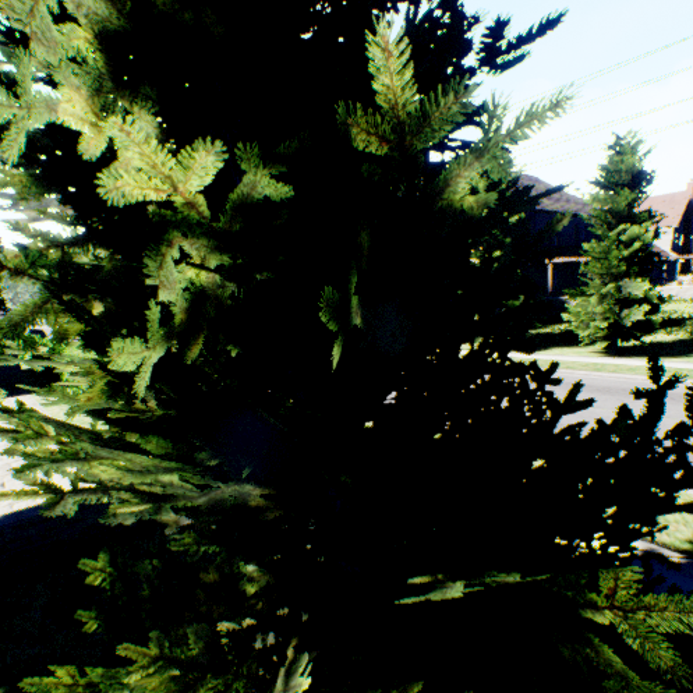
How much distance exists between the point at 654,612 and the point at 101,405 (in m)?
2.62

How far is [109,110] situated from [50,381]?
26887 mm

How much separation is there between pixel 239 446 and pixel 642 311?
2045 centimetres

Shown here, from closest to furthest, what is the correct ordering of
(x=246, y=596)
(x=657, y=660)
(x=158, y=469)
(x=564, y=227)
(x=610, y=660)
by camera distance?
(x=657, y=660)
(x=610, y=660)
(x=158, y=469)
(x=246, y=596)
(x=564, y=227)

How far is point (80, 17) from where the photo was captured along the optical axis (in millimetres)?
1729

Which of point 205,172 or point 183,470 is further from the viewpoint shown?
point 183,470

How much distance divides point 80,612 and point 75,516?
11.7 feet

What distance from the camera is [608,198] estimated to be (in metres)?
19.1

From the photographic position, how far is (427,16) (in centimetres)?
284

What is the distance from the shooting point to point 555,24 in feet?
7.08

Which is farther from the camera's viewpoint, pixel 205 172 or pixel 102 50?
pixel 102 50

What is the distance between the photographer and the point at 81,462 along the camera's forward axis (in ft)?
6.35

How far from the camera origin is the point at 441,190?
1.65m

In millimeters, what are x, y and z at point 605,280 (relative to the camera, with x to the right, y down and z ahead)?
(11084, -2706, 19981)

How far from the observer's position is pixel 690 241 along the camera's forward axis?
61.6m

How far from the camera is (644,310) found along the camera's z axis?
60.5 ft

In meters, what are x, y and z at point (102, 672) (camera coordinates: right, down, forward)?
(-1.76, 2.34, 2.95)

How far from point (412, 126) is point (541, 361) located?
19649 millimetres

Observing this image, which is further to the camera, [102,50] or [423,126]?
[102,50]

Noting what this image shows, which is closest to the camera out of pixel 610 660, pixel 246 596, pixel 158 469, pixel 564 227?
pixel 610 660

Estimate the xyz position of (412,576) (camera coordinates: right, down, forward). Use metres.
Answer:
(0.43, 1.57, 2.93)

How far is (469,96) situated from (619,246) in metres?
20.9

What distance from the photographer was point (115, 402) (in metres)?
1.68
